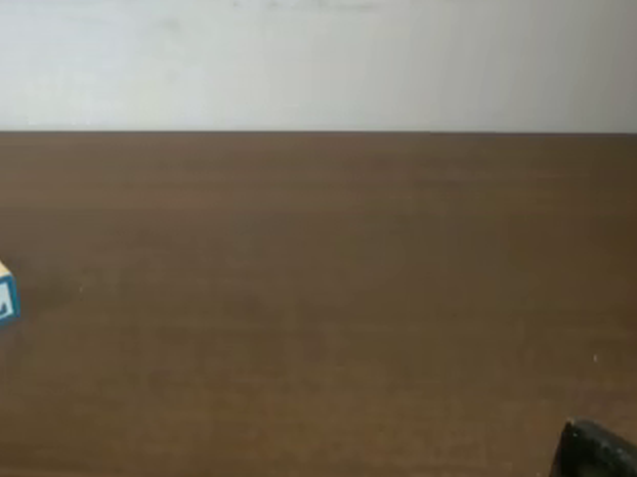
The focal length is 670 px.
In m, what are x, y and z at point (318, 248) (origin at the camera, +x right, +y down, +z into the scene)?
(-0.002, 0.007, 0.462)

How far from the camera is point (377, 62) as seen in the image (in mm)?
611

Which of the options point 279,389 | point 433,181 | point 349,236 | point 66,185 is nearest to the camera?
point 279,389

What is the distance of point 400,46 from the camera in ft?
1.98

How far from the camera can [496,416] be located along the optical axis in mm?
340

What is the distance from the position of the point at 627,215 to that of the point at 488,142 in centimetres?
14.8

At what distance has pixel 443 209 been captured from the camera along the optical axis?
1.696 ft

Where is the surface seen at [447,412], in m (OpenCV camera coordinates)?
(0.061, 0.085, 0.340)

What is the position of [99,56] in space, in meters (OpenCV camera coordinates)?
(-0.202, -0.168, 0.585)

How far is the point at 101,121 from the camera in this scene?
0.62 metres

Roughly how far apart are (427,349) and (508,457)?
76 millimetres

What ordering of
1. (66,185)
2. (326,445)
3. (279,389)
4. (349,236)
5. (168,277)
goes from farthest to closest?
(66,185)
(349,236)
(168,277)
(279,389)
(326,445)

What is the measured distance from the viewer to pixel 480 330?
397mm

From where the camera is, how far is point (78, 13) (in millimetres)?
562

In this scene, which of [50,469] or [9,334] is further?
[9,334]

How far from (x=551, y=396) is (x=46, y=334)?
0.27 m

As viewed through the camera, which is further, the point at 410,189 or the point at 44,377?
the point at 410,189

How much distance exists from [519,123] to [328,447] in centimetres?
43.7

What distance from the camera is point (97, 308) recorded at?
39.0 cm

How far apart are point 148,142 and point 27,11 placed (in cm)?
15.9

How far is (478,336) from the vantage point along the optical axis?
391mm

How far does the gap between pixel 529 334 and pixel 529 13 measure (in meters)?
0.33

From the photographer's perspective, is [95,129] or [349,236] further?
[95,129]
